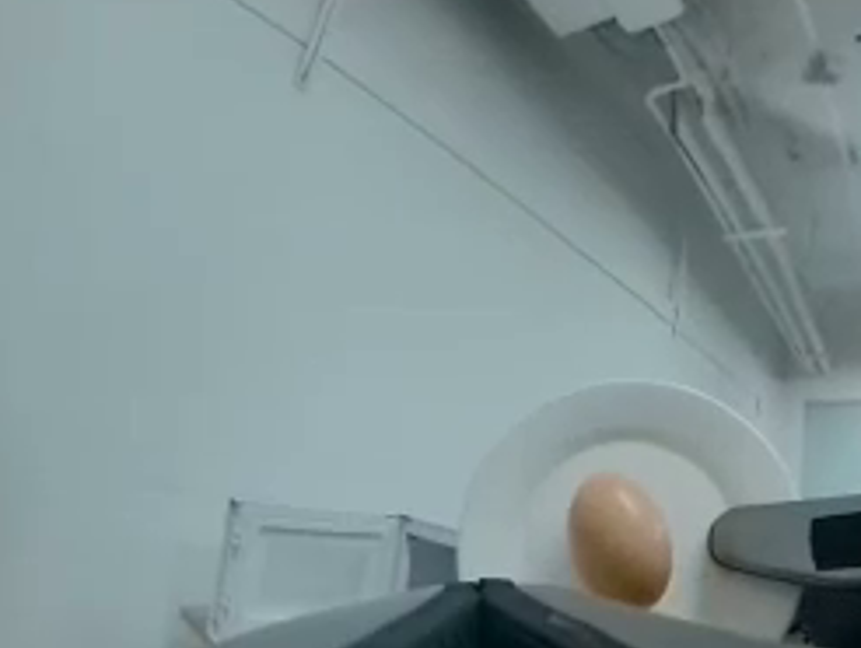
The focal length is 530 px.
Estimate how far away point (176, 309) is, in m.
1.046
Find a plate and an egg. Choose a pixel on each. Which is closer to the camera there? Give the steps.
Plate: pixel (701, 439), depth ≈ 23.3 cm
Egg: pixel (624, 530), depth ≈ 20.2 cm
Depths: 20.2 < 23.3
Closer: egg
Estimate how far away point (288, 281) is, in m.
1.252
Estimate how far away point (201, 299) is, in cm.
108.7
